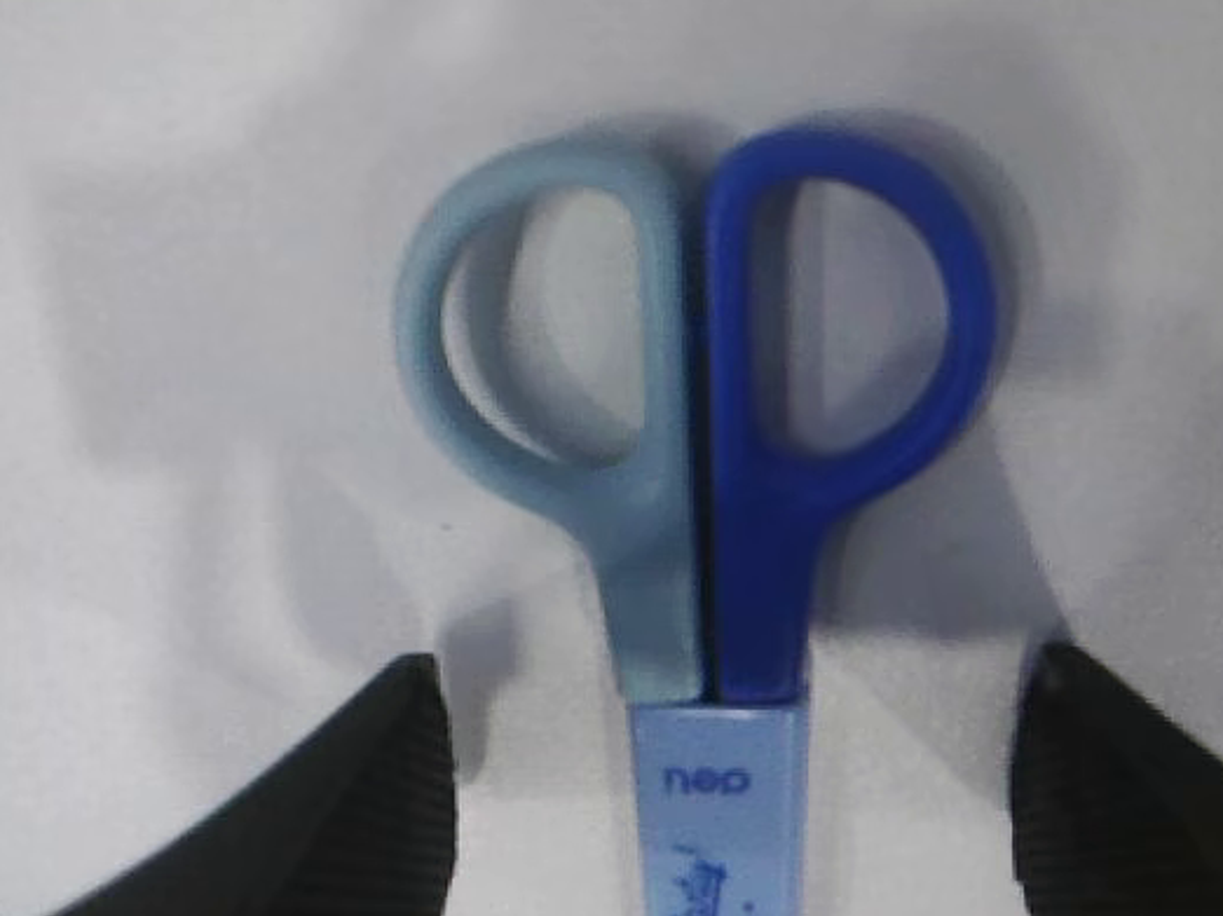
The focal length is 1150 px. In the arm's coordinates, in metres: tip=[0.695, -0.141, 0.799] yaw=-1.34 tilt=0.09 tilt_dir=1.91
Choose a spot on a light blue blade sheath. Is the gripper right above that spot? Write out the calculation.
Light blue blade sheath: pixel (720, 837)
Going straight down, the gripper lands at: (727, 681)
Offset right in the picture ≈ 0.000 m
Offset up in the picture ≈ -0.013 m
Picture right, in the arm's axes = (cos(yaw), sin(yaw)) = (cos(-1.34), sin(-1.34)) = (0.229, -0.973)
Picture up, in the arm's axes = (-sin(yaw), cos(yaw)) = (0.973, 0.229)
Move = offset right × picture right + offset up × picture up = 0.000 × (0.229, -0.973) + (-0.013) × (0.973, 0.229) = (-0.013, -0.003) m
Target = tip + move = (0.695, -0.141) + (-0.013, -0.003) = (0.682, -0.144) m
Distance to move = √((-0.013)² + (-0.003)²) = 0.013 m
Lined up (within 0.02 m)? 0.013 < 0.02, so yes
